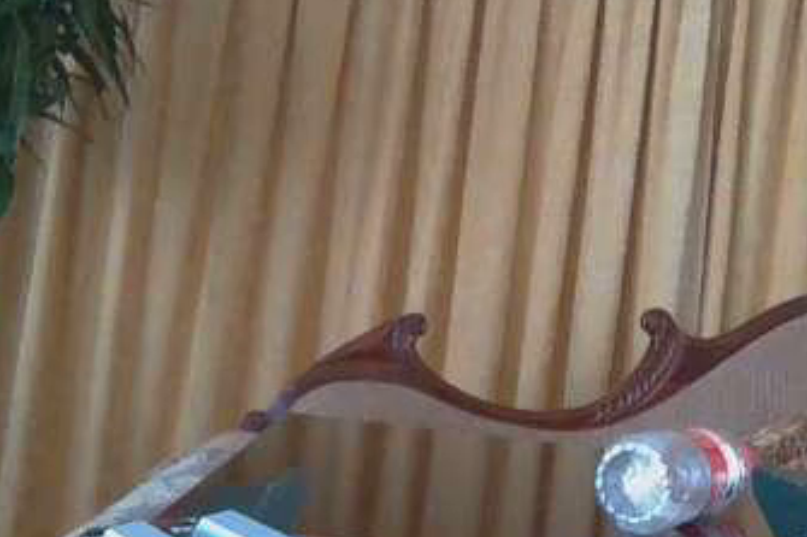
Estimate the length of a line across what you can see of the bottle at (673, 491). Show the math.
True size ≈ 6.0 cm
Edges: (670, 433), (676, 526)
Size in pixels = √((676 - 670)² + (526 - 433)²) = 93 px
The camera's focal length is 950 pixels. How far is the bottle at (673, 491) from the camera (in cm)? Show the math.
Depth = focal length × true size / size in pixels = 950 × 6.0 / 93 = 61.3 cm
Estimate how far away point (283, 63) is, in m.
2.67
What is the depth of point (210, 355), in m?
2.66
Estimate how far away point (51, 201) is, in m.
2.60
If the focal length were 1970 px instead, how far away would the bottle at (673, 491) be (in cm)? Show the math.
Depth = focal length × true size / size in pixels = 1970 × 6.0 / 93 = 127.1 cm
